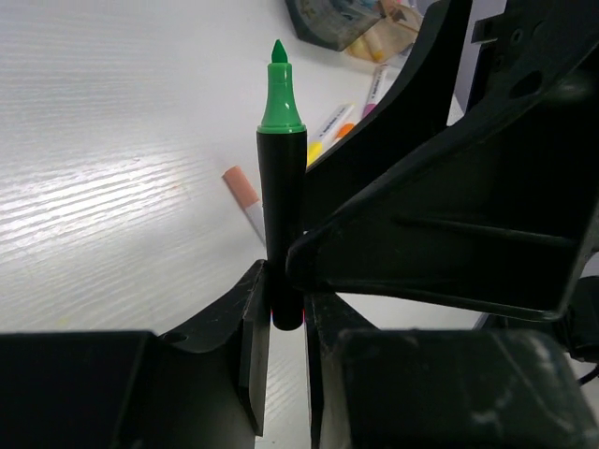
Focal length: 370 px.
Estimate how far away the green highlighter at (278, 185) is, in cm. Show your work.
Real size ~ 1.3 cm
Edge pixels: (261, 185), (302, 185)
Size in the image = 302 - 261 = 41 px
Distance from the camera = focal length * real size / size in the image = 370 * 1.3 / 41 = 11.7 cm
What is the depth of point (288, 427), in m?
0.232
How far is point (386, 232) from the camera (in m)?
0.102
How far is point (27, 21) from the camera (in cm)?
20.8
